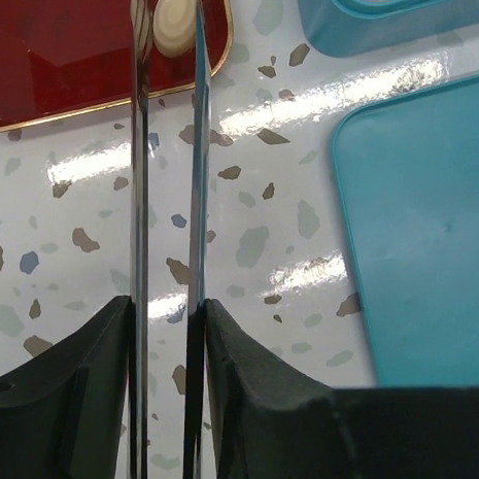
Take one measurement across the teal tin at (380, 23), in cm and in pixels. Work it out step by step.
Real span ≈ 9.1 cm
Endpoints: (302, 23), (476, 23)
Span in the image = 476 − 302 = 174 px
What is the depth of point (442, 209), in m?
0.224
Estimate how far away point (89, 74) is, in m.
0.239
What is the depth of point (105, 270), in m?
0.254
